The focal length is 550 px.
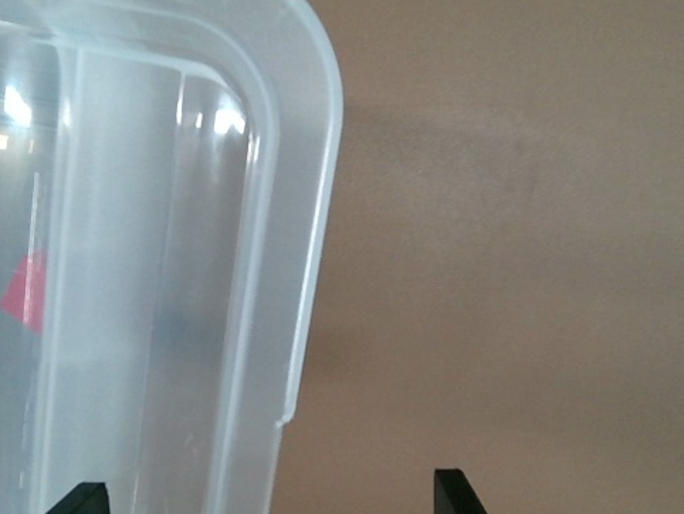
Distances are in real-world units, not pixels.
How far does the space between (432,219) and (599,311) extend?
0.374 ft

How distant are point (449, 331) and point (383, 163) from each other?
4.03 inches

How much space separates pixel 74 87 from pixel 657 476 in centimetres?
39.7

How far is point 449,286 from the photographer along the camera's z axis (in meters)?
0.315

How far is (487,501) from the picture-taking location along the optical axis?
33.6 centimetres

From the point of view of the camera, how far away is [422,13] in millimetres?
295

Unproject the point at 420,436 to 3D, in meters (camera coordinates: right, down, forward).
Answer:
(0.047, 0.107, 0.326)

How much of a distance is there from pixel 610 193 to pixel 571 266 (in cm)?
4.5

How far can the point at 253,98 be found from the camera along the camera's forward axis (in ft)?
0.849

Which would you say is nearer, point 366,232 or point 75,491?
point 75,491

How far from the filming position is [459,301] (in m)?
0.317

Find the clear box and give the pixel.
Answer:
(307, 193)

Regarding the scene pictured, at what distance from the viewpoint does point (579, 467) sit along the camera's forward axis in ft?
1.110

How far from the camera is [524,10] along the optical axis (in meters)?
0.299

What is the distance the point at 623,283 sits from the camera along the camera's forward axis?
32.5 centimetres

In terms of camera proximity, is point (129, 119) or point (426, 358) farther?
point (426, 358)

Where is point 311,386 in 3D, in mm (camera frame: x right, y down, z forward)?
(-18, 75, 315)

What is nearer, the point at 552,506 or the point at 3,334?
the point at 3,334
